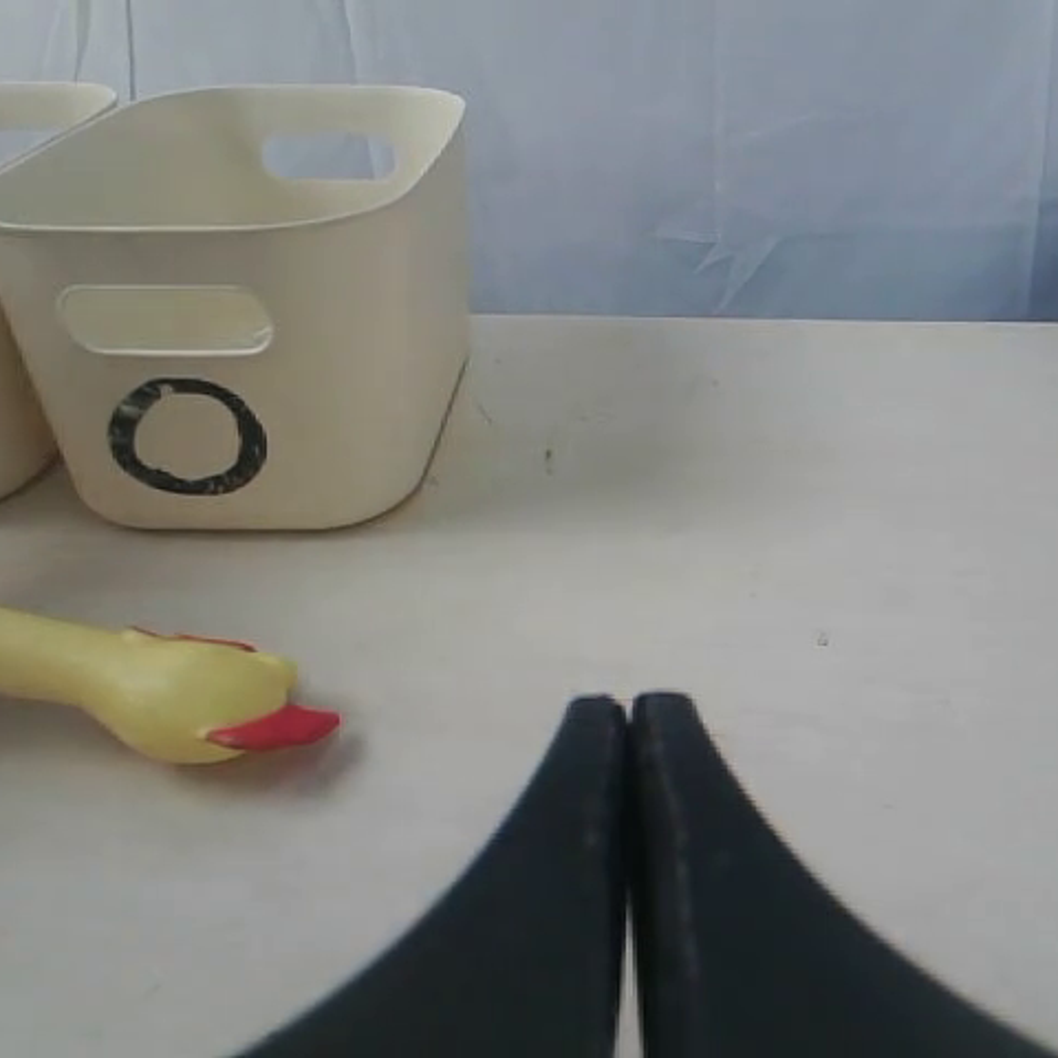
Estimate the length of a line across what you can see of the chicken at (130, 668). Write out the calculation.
Physical span ≈ 3.8 cm
Edge pixels: (118, 738), (138, 629)
Span in the image = √((138 − 118)² + (738 − 629)²) = 111 px
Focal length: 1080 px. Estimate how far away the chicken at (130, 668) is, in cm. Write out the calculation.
Depth = focal length × physical span ÷ span in the image = 1080 × 3.8 ÷ 111 = 37.0 cm
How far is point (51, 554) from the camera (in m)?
0.48
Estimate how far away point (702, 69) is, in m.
0.73
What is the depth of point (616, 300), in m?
0.81
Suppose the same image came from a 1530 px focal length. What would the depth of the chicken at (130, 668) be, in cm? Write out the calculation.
Depth = focal length × physical span ÷ span in the image = 1530 × 3.8 ÷ 111 = 52.4 cm
